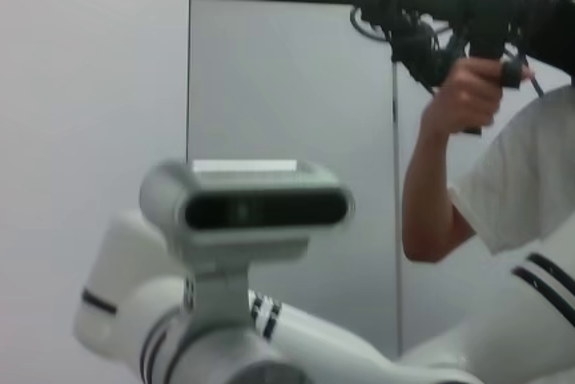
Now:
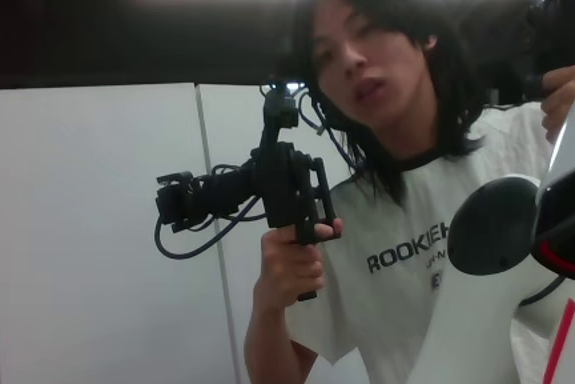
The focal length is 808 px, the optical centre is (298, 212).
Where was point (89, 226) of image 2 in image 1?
[278, 133]
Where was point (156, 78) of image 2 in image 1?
hidden
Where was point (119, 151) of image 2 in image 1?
[313, 65]
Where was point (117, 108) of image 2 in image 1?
[316, 24]
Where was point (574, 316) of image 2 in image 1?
out of view
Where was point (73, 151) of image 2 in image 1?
[271, 61]
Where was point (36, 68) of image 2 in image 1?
hidden
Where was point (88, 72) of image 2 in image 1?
hidden
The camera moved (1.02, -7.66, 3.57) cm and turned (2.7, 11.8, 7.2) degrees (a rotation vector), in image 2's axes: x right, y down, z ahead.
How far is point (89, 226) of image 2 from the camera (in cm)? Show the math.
In image 1: (278, 133)
Lens distortion: small
Without the rotation = (278, 133) rotated by (-2.7, -11.8, -7.2) degrees = (101, 184)
Parallax in y = 184 - 226 = -42 px
Pixels from centre = 184 - 212 = -28 px
Depth = (focal length × move down - pixels from centre × move ahead) / parallax = (808 × (-7.66) - (-28) × 3.57) / (-42) = (-6189.28 - (-99.96)) / (-42) = -6089.32 / (-42) = 145.0 cm
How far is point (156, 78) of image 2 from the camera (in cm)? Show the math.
In image 1: hidden, so can't triangulate
Depth ≈ 503.6 cm
